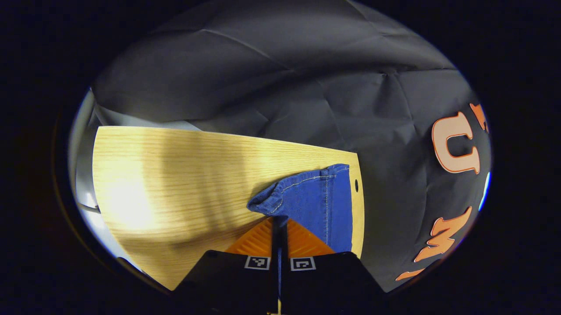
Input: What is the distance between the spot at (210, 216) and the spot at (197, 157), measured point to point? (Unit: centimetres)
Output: 6.0 cm
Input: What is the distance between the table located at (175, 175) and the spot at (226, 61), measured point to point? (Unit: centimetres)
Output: 41.3 cm
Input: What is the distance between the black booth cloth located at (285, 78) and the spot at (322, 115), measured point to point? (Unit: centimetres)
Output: 28.3 cm
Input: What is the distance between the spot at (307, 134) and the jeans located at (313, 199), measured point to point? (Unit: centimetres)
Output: 58.3 cm
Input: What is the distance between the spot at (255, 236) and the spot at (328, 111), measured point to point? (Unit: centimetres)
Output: 67.1 cm
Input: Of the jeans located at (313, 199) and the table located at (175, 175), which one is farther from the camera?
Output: The jeans
